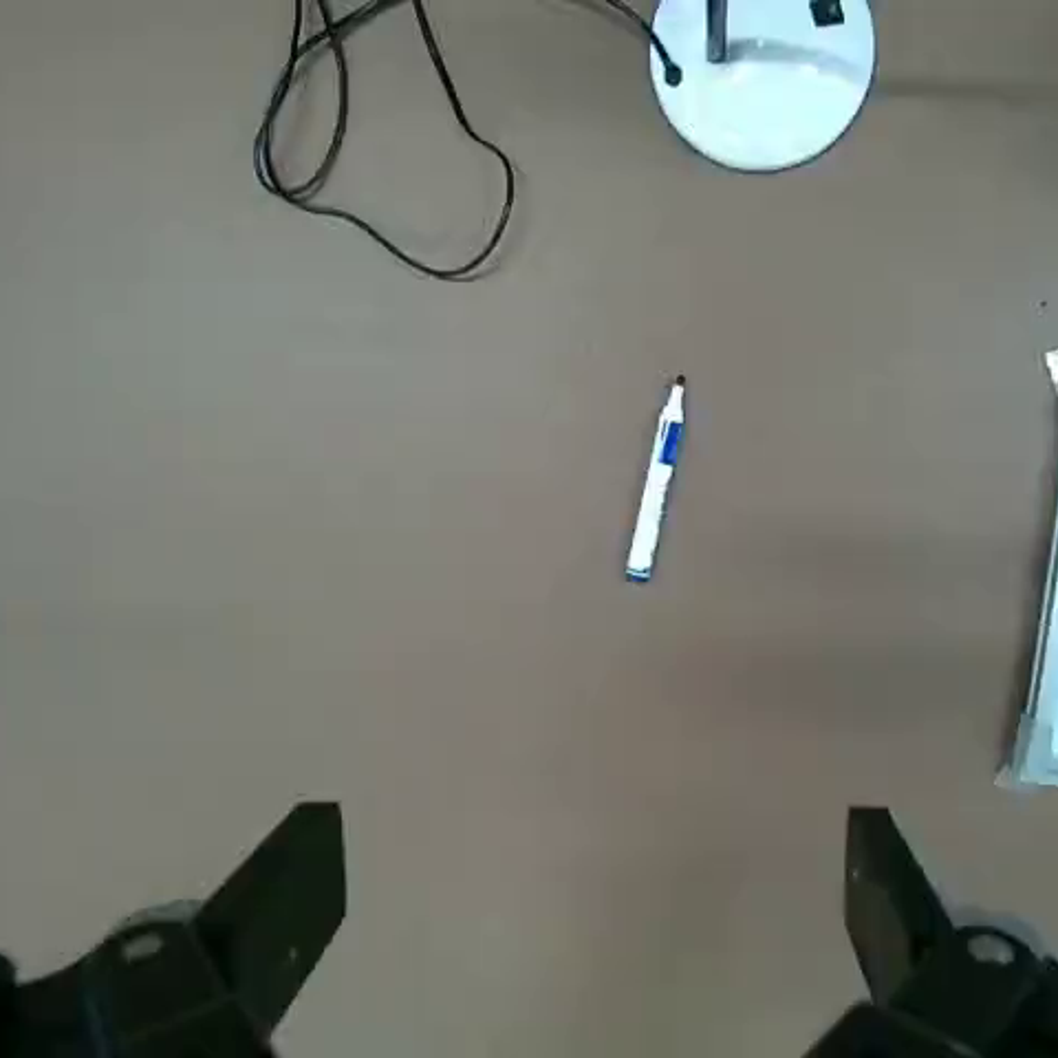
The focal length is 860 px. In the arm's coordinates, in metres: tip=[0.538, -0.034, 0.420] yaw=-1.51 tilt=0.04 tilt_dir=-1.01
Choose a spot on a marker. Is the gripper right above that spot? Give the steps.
Marker: pixel (673, 417)
Spot straight below the gripper: (622, 549)
Offset right in the image ~ 0.033 m
Offset up in the image ~ 0.086 m
Image right, in the arm's axes = (cos(yaw), sin(yaw)) = (cos(-1.51), sin(-1.51)) = (0.061, -0.998)
Image up, in the arm's axes = (-sin(yaw), cos(yaw)) = (0.998, 0.061)
Move = offset right * image right + offset up * image up = 0.033 * (0.061, -0.998) + 0.086 * (0.998, 0.061) = (0.088, -0.028) m
Goal = tip + move = (0.538, -0.034) + (0.088, -0.028) = (0.626, -0.062) m
Distance to move = sqrt(0.088**2 + (-0.028)**2) = 0.092 m
Lined up (within 0.02 m)? 0.092 >= 0.02, so no
